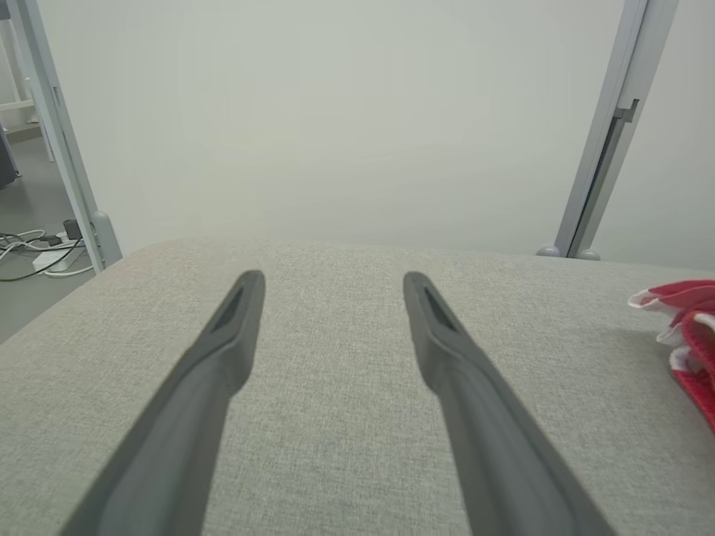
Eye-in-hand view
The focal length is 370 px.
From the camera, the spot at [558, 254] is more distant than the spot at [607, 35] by 18.6 centimetres.
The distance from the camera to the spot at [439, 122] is 62.4 centimetres.
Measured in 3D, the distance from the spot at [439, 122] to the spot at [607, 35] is 26.6 centimetres.
